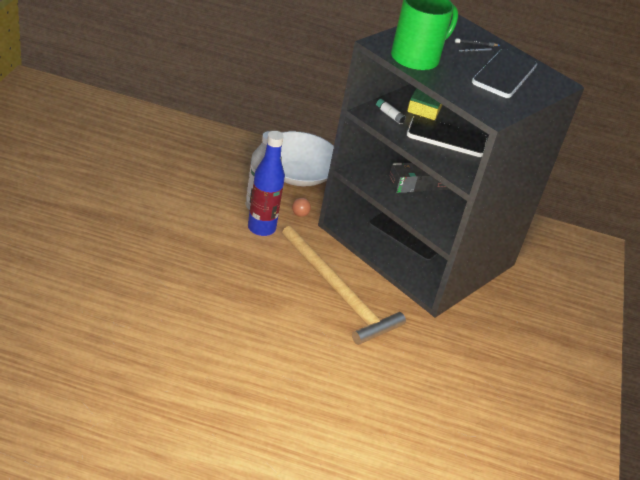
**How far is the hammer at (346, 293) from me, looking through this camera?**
roughly 1.8 metres

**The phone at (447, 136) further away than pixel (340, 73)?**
no

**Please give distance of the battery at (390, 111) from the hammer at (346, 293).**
roughly 0.4 metres

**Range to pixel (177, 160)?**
roughly 2.1 metres

